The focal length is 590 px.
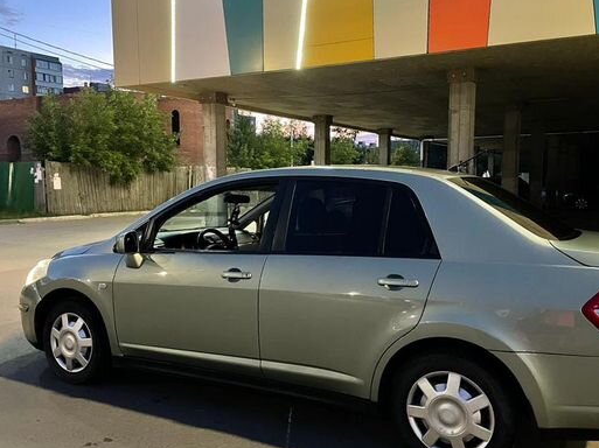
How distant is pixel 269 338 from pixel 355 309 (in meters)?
0.66

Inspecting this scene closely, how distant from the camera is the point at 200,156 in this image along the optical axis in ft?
152

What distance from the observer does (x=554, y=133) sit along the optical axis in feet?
109

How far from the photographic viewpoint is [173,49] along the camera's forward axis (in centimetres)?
1413

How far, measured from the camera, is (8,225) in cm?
2211

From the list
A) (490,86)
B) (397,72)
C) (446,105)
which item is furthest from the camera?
(446,105)

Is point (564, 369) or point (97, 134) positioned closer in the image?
point (564, 369)

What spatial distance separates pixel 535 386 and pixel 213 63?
12064 millimetres

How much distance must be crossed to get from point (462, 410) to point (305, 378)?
3.27ft

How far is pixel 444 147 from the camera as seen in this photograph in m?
39.1

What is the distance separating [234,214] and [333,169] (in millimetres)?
1570

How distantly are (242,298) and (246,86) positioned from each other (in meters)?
12.5

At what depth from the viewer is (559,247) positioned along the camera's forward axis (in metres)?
3.23

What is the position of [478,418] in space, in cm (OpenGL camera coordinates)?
(98, -107, -326)

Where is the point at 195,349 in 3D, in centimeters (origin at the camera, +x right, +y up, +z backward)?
(-73, -89, -418)

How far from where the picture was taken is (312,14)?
12.2 metres

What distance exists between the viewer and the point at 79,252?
485 cm

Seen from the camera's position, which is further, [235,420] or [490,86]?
[490,86]

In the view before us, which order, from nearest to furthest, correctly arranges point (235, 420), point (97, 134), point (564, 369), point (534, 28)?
point (564, 369) < point (235, 420) < point (534, 28) < point (97, 134)

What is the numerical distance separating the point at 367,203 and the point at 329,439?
157 cm

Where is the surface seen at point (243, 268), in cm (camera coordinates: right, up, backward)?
(-38, -30, -397)

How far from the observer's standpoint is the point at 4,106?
158 feet

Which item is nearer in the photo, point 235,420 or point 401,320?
point 401,320
